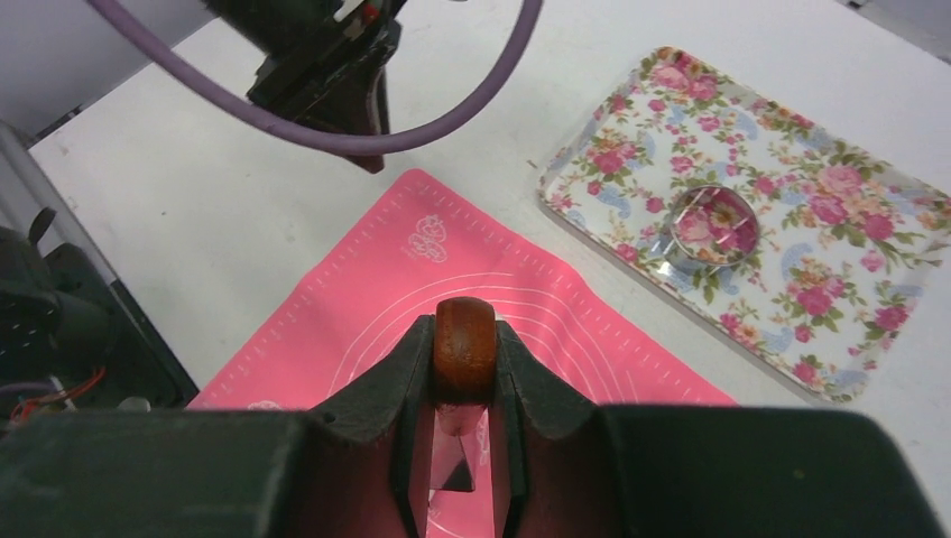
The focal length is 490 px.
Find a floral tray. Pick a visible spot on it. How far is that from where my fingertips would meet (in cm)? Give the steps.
Where the fingertips would meet: pixel (462, 327), depth ≈ 14.9 cm
Floral tray: pixel (813, 305), depth ≈ 38.6 cm
Forward = object depth − fingertip depth = 38.6 − 14.9 = 23.7 cm
Right of the fingertips ≈ 27.7 cm
Down from the fingertips ≈ 1.2 cm
Total distance = √(forward² + right² + down²) = √(23.7² + 27.7² + 1.2²) = 36.5 cm
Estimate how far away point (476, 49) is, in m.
0.501
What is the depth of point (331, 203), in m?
0.451
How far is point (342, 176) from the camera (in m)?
0.460
